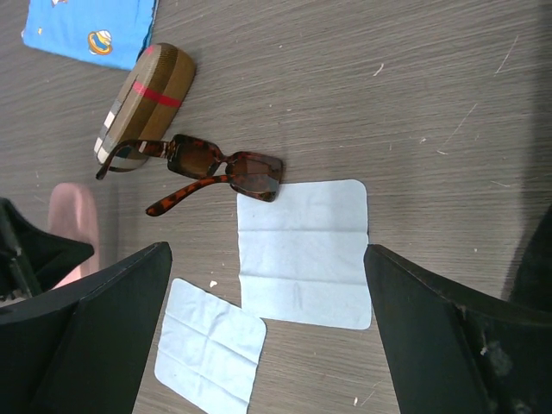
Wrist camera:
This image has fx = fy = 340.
### What is the depth value of point x=73, y=340, in mm?
About 78 mm.

### Which is the closer of the two, point x=444, y=319 or point x=541, y=154?
The closer one is point x=444, y=319.

### the camera and point x=536, y=59 more than 150 mm apart?
Yep

### What's the depth of point x=392, y=99 in this frame, in mm?
I'd estimate 287 mm.

### From where this photo was taken, how far away is point x=366, y=349, in mm?
304 mm from the camera.

### What is the direct line distance between point x=392, y=99 and point x=444, y=319, in mm?
Around 245 mm.

